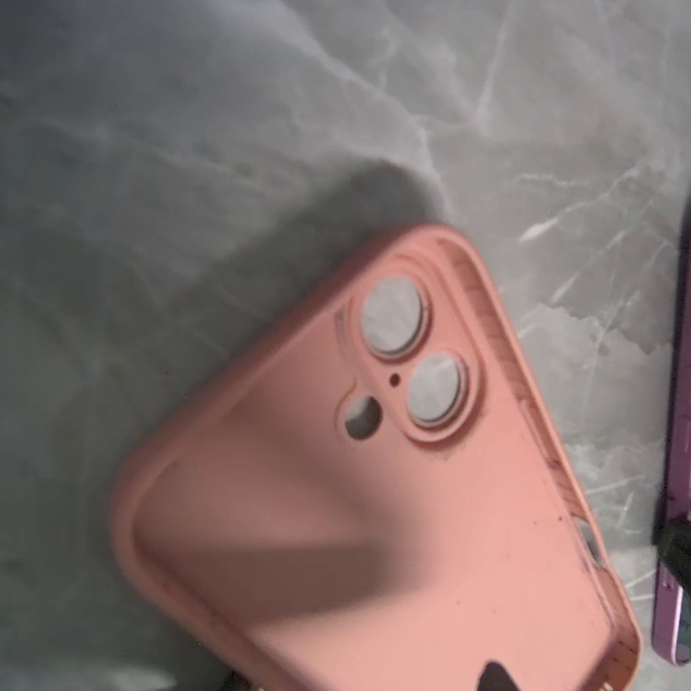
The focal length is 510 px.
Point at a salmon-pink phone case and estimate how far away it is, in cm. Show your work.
Pixel: (381, 561)
Opposite edges: (266, 689), (547, 416)
Size in pixels = sqrt((547 - 266)^2 + (689 - 416)^2) = 392 px
True size ≈ 7.9 cm
Distance = focal length * true size / size in pixels = 510 * 7.9 / 392 = 10.3 cm
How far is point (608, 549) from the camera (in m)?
0.152
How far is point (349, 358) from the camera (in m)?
0.091
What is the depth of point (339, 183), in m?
0.086
